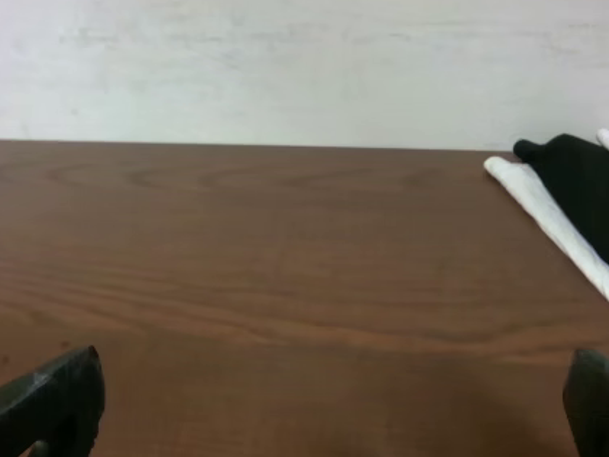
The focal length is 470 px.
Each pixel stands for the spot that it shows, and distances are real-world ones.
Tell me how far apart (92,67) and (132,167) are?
0.494 ft

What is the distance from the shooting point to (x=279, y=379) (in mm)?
306

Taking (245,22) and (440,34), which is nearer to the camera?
(440,34)

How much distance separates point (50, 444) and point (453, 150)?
570mm

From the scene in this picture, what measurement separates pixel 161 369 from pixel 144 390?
0.018 m

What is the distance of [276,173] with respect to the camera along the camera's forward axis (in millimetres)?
559

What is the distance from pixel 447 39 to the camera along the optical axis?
1.697 ft

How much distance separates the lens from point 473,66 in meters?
0.526

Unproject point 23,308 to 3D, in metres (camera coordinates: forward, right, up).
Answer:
(0.383, -0.220, -0.062)

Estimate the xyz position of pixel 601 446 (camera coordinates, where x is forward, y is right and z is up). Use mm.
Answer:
(82, 54, -39)

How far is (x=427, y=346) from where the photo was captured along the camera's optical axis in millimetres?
321

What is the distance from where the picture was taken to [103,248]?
44.8 centimetres

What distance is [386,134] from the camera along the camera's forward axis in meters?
0.590

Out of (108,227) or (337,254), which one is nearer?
(337,254)

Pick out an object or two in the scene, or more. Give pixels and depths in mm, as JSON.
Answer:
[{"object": "white wall", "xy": [306, 42], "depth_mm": 551}]

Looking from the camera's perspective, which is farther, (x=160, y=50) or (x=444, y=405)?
(x=160, y=50)

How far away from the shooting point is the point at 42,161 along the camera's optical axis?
2.075ft

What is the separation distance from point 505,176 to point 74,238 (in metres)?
0.447
